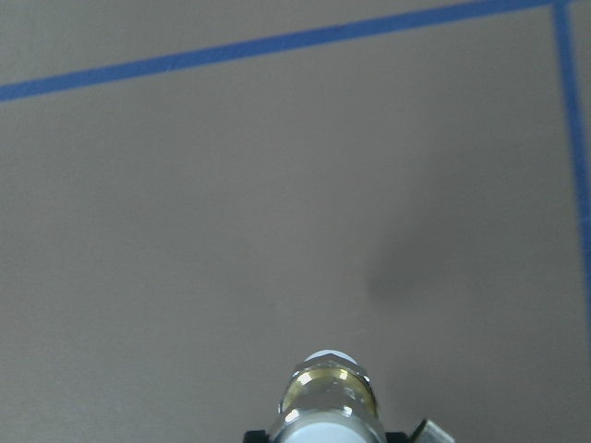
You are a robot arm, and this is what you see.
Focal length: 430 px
**need distance point (300, 252) to point (226, 151)
Report lengths in centimetres. Just the number.**
7.7

**What distance separates point (490, 289) from the camera, in centimetres? Just the number.**
26.1

**Distance of point (57, 297) from camera < 10cm?**
No.

**Tell me the distance between point (514, 33) and point (102, 276). Report lengths in centimetres. Just the number.**
29.3

**What distance is point (300, 252) from the camera at, in centimetres? Just the number.**
26.4

